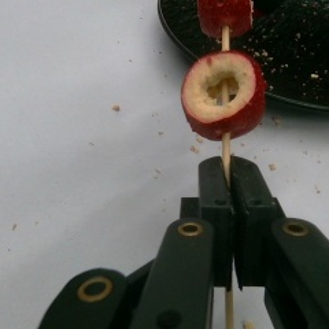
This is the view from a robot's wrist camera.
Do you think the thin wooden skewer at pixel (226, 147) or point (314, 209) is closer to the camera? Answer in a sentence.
Depth-wise, of the thin wooden skewer at pixel (226, 147) and point (314, 209), the nearer is the thin wooden skewer at pixel (226, 147).
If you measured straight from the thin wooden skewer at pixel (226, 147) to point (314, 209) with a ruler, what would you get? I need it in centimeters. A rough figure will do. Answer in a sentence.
distance from the thin wooden skewer at pixel (226, 147) to point (314, 209) is roughly 8 centimeters
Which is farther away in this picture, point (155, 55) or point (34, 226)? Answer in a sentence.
Measured from the camera, the farther of point (155, 55) and point (34, 226) is point (155, 55).
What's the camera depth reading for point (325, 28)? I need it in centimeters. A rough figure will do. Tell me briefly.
The distance from the camera to point (325, 28) is 23 centimeters.
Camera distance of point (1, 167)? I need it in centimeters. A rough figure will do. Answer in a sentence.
Relative to the camera, point (1, 167) sits at a depth of 16 centimeters.
